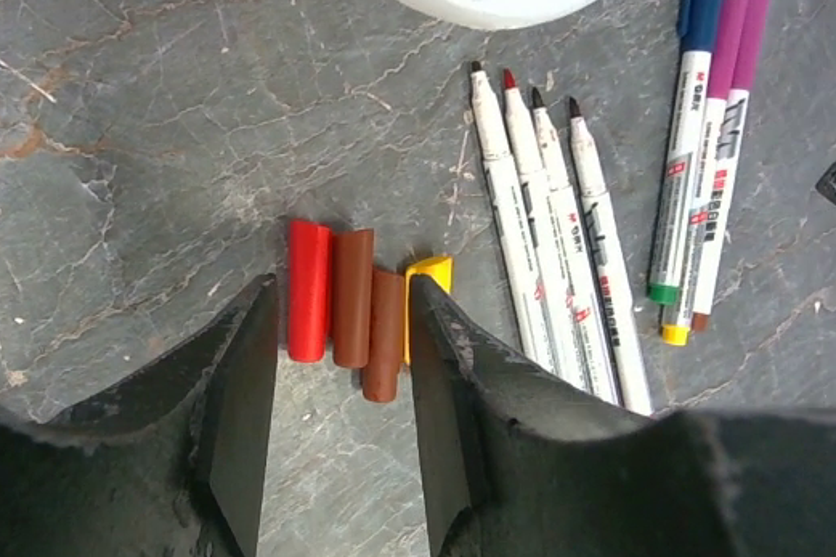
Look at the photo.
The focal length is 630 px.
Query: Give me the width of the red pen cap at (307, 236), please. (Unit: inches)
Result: 0.5 in.
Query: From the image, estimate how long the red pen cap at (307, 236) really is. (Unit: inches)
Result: 1.6 in.
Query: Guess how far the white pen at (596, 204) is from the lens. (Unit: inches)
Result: 9.1 in.
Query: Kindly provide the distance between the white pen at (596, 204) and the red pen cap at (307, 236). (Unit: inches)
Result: 4.5 in.
